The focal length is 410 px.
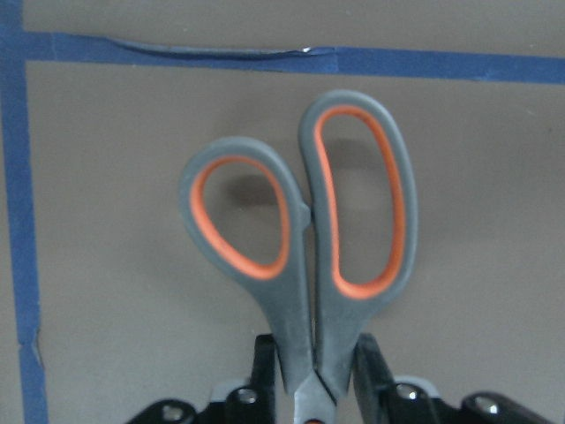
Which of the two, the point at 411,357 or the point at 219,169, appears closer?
the point at 219,169

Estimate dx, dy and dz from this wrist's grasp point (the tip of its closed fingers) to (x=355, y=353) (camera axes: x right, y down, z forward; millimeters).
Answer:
(14, -7, -11)

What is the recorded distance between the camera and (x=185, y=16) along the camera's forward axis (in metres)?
0.148

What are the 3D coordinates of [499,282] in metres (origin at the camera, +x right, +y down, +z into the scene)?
(0.091, 0.029, 0.173)

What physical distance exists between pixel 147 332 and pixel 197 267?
1.37 inches

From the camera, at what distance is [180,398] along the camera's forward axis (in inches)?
6.86

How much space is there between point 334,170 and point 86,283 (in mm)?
108

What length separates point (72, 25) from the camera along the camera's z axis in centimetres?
14.7

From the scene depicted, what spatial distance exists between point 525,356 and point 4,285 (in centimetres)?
22.0

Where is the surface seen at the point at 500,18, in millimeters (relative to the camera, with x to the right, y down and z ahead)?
(82, -74, 155)

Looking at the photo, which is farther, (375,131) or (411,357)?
(411,357)

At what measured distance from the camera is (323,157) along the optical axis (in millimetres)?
150

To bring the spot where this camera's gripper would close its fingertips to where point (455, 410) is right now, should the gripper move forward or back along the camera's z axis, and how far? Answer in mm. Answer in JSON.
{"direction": "back", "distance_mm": 49}

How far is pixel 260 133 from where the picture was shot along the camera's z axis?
15.7 centimetres

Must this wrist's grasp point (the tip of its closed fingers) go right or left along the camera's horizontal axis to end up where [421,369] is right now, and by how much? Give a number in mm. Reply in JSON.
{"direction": "right", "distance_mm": 48}

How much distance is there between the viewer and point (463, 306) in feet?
0.572

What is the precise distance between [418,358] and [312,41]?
5.41 inches

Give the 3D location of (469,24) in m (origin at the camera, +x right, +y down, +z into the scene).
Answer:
(0.070, -0.072, 0.155)

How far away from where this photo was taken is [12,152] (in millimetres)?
153

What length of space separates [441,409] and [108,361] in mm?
129

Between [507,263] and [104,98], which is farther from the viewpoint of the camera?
[507,263]

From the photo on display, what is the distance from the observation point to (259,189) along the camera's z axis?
15.9cm

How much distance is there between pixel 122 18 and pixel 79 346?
0.423 feet

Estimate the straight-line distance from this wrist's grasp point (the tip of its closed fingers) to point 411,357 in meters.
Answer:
0.046

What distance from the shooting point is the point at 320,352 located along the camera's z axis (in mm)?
152
